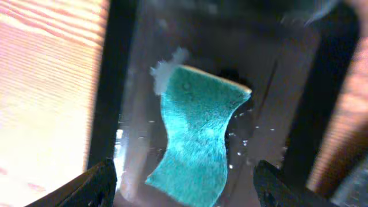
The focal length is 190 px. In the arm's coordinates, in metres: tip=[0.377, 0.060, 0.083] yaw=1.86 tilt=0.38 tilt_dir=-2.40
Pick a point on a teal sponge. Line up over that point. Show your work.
Teal sponge: pixel (195, 132)
Going straight down, the gripper lands at: (197, 135)
Offset right in the picture ≈ -0.001 m
Offset up in the picture ≈ 0.002 m
Picture right, in the arm's axes = (cos(yaw), sin(yaw)) = (cos(1.86), sin(1.86)) = (-0.285, 0.958)
Picture up, in the arm's axes = (-sin(yaw), cos(yaw)) = (-0.958, -0.285)
Move = offset right * picture right + offset up * picture up = -0.001 * (-0.285, 0.958) + 0.002 * (-0.958, -0.285) = (-0.002, -0.002) m
New position = tip + move = (0.377, 0.060) + (-0.002, -0.002) = (0.375, 0.058) m
Length of the move = sqrt((-0.002)^2 + (-0.002)^2) = 0.003 m
Already lined up (within 0.02 m)? 0.003 < 0.02, so yes
